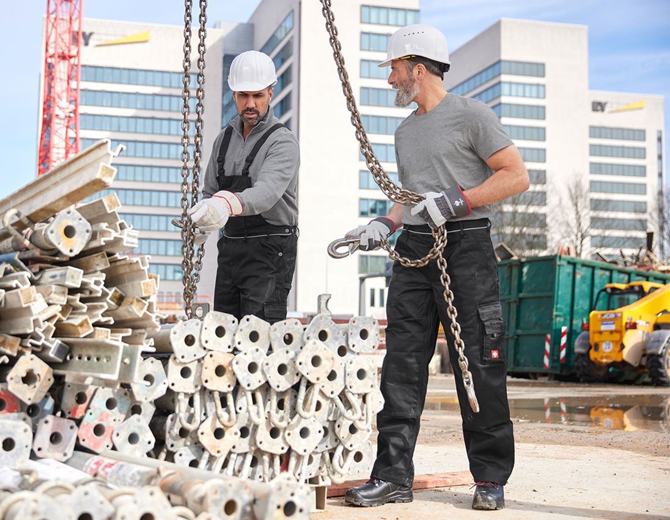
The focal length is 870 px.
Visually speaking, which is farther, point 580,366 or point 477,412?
point 580,366

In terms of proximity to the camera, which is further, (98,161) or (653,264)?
(653,264)

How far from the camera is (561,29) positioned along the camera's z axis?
7825 cm

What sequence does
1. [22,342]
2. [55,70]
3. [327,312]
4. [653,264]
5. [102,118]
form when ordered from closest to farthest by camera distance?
1. [22,342]
2. [327,312]
3. [653,264]
4. [55,70]
5. [102,118]

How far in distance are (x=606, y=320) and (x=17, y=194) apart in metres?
13.9

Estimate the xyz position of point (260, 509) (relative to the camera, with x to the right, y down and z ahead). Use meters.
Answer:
(-0.22, 0.73, 2.55)

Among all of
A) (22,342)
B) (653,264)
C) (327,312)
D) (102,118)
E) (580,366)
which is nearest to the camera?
(22,342)

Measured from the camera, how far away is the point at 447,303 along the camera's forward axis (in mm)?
4191

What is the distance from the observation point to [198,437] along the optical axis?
353 cm

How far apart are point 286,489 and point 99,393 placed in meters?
1.10

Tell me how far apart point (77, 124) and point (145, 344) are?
202ft

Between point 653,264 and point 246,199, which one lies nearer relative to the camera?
point 246,199

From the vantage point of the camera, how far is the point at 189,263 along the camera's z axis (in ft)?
14.5

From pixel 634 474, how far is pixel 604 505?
122 cm

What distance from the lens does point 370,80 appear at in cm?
6725

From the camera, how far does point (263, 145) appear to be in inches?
182

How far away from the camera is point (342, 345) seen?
12.8ft

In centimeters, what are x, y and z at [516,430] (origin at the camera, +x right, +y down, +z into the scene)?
(178, 167, 851)

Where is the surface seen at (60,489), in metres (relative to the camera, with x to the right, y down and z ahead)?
(-0.76, 0.64, 2.42)

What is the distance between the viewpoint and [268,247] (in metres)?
4.65

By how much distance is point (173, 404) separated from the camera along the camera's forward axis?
3.62 metres

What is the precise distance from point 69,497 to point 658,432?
733 cm

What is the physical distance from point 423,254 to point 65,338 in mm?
1842
